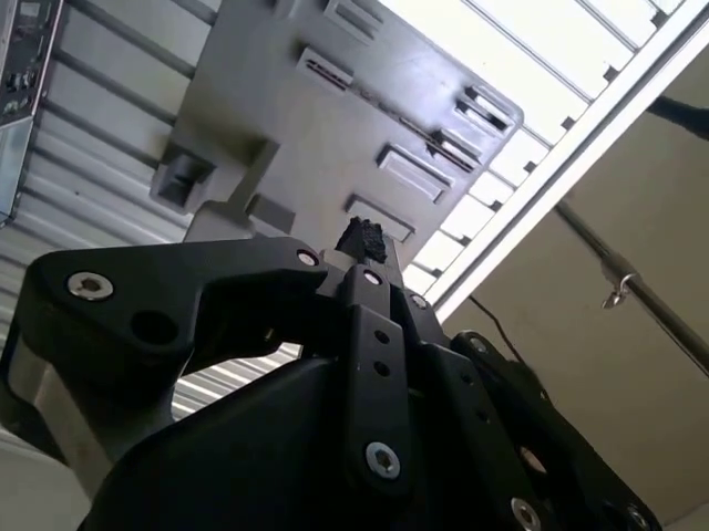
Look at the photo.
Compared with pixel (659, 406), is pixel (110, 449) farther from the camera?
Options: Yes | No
No

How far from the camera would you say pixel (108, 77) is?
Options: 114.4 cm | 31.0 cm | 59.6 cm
31.0 cm

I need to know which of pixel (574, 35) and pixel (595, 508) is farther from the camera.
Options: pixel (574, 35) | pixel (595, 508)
pixel (574, 35)

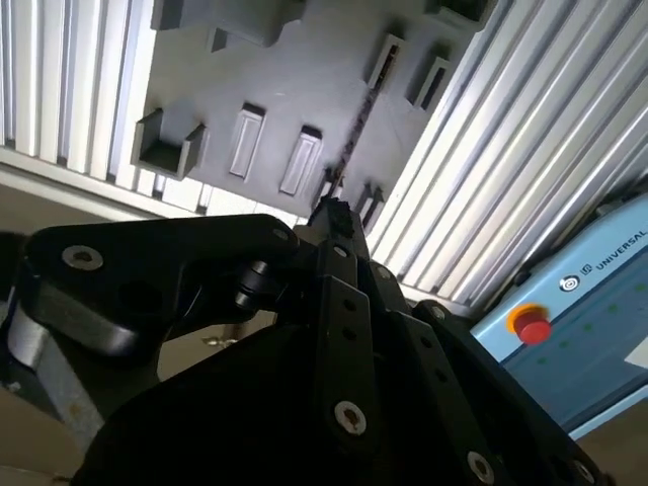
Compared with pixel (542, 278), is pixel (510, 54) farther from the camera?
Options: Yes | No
No

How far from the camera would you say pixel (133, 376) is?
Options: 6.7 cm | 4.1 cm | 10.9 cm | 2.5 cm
6.7 cm

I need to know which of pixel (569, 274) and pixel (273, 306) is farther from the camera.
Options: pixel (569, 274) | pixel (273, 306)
pixel (569, 274)

